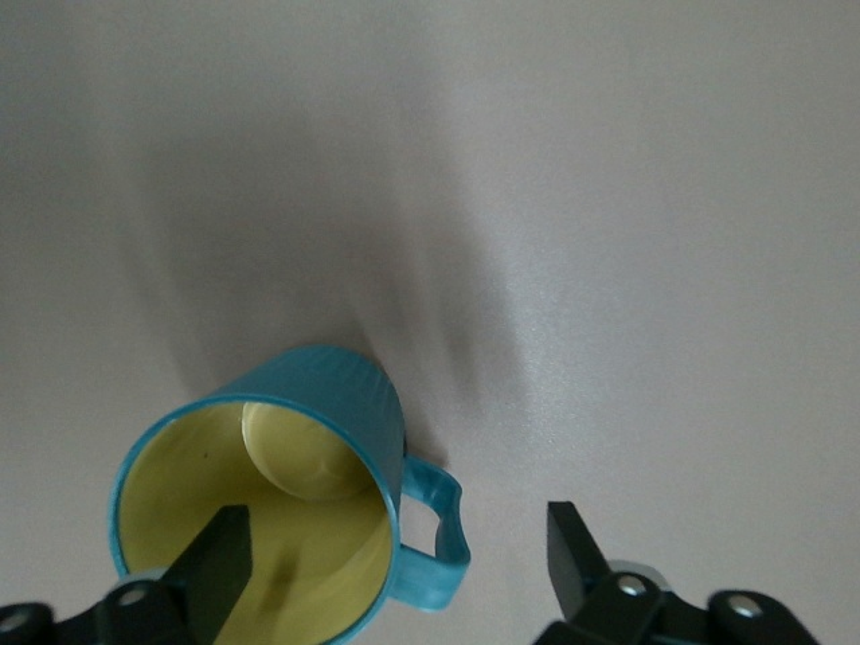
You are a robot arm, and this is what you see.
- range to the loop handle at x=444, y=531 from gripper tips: 1.4 inches
